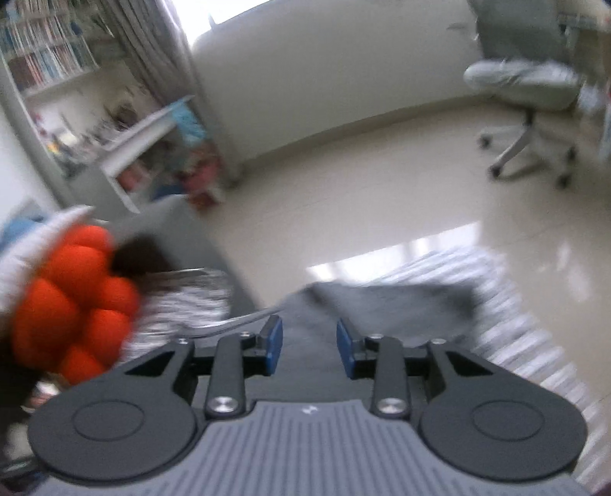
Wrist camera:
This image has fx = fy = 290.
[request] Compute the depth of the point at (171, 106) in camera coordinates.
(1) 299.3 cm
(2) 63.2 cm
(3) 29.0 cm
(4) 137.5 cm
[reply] 4
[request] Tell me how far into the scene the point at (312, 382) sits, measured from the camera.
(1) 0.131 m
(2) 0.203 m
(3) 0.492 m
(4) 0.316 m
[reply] 4
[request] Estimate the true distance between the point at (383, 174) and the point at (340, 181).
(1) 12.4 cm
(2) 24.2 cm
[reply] 2
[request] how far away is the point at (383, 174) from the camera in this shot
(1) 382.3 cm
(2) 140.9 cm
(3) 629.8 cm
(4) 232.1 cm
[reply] 2
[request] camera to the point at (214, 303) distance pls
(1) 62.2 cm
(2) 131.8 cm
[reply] 1
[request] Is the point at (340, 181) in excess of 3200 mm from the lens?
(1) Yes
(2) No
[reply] 2
